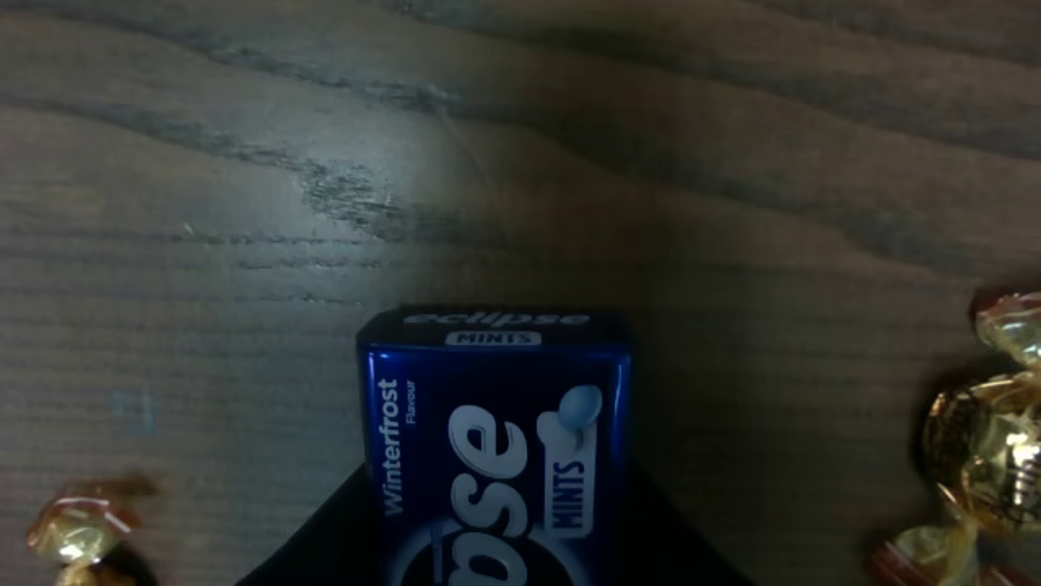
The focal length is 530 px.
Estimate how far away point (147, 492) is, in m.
0.10
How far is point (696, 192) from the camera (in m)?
0.09
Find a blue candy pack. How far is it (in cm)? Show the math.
Location: (496, 384)
Opposite edges: (366, 446), (623, 446)
Size in the image = 623 − 366 = 257 px
Physical size ≈ 3.6 cm
Distance = focal length × physical size / size in the image = 530 × 3.6 / 257 = 7.4 cm
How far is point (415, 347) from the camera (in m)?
0.07
